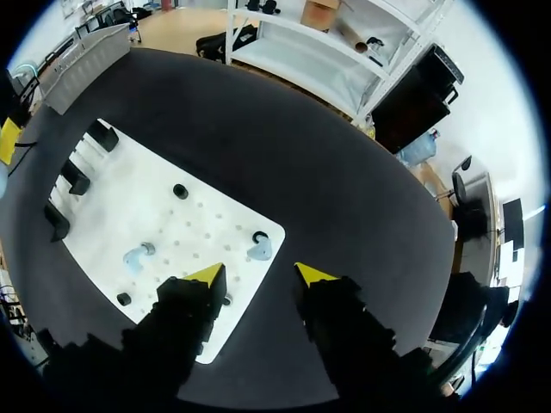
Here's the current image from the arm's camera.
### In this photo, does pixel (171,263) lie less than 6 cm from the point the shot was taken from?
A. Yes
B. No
B. No

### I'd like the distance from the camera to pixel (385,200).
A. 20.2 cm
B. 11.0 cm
A. 20.2 cm

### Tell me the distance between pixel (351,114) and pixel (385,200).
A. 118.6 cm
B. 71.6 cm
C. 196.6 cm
A. 118.6 cm

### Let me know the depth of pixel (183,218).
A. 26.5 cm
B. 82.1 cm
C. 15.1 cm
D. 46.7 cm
C. 15.1 cm

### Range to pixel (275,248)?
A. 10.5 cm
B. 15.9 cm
B. 15.9 cm

